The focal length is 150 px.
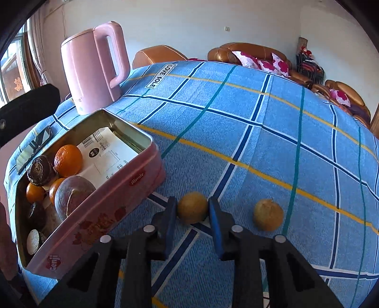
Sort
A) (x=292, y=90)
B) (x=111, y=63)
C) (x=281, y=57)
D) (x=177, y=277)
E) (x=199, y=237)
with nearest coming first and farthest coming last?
(x=177, y=277), (x=199, y=237), (x=292, y=90), (x=111, y=63), (x=281, y=57)

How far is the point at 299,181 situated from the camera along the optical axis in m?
0.13

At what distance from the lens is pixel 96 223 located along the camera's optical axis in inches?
3.69

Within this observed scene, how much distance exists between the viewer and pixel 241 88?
0.752ft

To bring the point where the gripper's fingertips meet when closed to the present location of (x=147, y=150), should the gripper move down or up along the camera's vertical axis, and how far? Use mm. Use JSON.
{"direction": "up", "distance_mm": 47}

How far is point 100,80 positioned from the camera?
0.805 ft

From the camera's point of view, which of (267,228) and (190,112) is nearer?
(267,228)

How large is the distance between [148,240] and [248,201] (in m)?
0.10

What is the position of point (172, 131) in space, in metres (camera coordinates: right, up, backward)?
(-0.026, 0.044, -0.198)

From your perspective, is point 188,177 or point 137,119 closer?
point 188,177

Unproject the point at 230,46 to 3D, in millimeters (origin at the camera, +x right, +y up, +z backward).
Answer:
(625, 1887, -1731)

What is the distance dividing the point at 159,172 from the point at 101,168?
0.09 meters

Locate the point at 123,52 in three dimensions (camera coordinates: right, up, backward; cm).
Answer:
(-14.1, 23.1, -21.3)

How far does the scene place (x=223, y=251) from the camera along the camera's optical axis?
0.06 metres

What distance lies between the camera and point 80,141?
0.18 meters

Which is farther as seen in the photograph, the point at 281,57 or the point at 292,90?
the point at 281,57

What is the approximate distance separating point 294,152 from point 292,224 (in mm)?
97

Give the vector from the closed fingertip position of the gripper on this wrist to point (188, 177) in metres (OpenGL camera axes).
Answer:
(-0.003, 0.022, -0.019)

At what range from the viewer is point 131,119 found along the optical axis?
0.751ft

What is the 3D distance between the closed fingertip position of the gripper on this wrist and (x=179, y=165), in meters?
0.05

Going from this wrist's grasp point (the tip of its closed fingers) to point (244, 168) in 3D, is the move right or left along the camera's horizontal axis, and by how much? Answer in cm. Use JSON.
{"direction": "right", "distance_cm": 5.6}

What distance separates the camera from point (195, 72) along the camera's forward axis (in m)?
0.27

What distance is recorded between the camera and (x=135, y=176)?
0.11 meters

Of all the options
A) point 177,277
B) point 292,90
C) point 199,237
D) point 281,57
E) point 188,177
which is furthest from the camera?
point 281,57

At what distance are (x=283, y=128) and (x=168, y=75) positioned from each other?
0.26 metres

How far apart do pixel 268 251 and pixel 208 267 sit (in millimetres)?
54

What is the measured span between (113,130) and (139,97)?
0.12 meters
